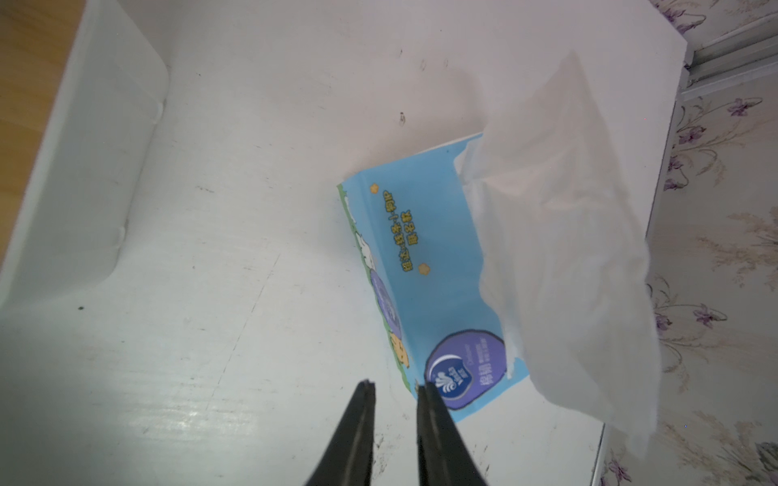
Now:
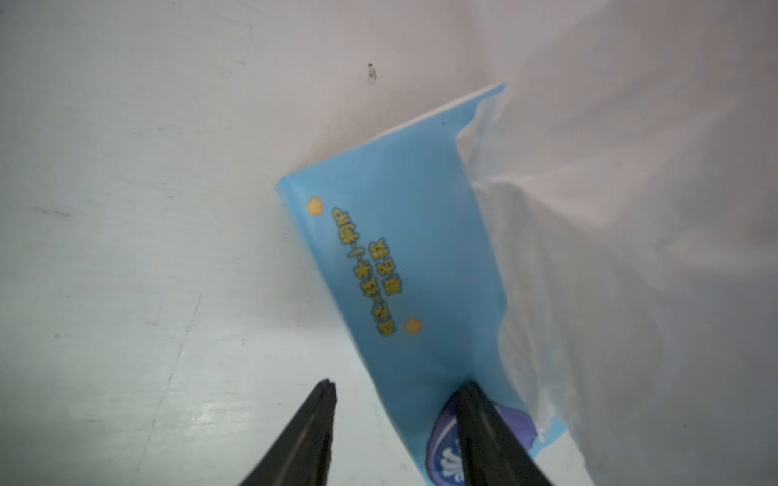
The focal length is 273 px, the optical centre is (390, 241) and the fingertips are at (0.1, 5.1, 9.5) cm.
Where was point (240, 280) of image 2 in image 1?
[304, 246]
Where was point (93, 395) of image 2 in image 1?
[205, 312]
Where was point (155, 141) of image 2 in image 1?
[266, 152]
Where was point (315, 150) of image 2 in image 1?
[360, 165]
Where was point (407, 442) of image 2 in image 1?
[414, 357]
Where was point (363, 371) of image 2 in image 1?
[376, 307]
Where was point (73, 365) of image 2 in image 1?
[198, 288]
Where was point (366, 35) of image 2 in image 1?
[400, 94]
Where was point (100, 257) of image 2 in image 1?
[225, 220]
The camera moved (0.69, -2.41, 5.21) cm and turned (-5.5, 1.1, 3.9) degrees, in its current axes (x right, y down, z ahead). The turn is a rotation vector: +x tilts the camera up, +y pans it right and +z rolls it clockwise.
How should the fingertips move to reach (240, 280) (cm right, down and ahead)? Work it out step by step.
In image 1: (304, 246)
Lens distortion: small
With the camera's turn undone = (304, 246) rotated by (5.5, -1.1, -3.9) degrees = (298, 226)
Shift in x = 298 - 240 = 58 px
Pixels from centre = 298 - 390 = -92 px
Depth = (focal length · move right - pixels from centre · move ahead) / shift = (273 · 0.69 - (-92) · 5.21) / 58 = (188.37 - (-479.32)) / 58 = 667.69 / 58 = 11.5 cm
Right of the camera = (x - centre x) · depth / focal length = (240 - 390) · 11.5 / 273 = -6.3 cm
Down from the camera = (y - centre y) · depth / focal length = (280 - 241) · 11.5 / 273 = 1.6 cm
From the fingertips = (right, down, depth) - fingertips = (-6.3, 1.6, 11.5) - (0.1, 5.1, 9.5) = (-6.4, -3.5, 2.0) cm
Is that point where the fingertips would close? no
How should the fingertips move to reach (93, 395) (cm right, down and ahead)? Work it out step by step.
In image 1: (205, 312)
Lens distortion: small
With the camera's turn undone = (205, 312) rotated by (5.5, -1.1, -3.9) degrees = (206, 298)
Shift in x = 206 - 93 = 113 px
Pixels from centre = 206 - 390 = -184 px
Depth = (focal length · move right - pixels from centre · move ahead) / shift = (273 · 0.69 - (-184) · 5.21) / 113 = (188.37 - (-958.64)) / 113 = 1147.01 / 113 = 10.2 cm
Right of the camera ≈ -11.2 cm
Down from the camera ≈ 5.4 cm
From the fingertips = (right, down, depth) - fingertips = (-11.2, 5.4, 10.2) - (0.1, 5.1, 9.5) = (-11.3, 0.3, 0.7) cm
Is that point where the fingertips would close? no
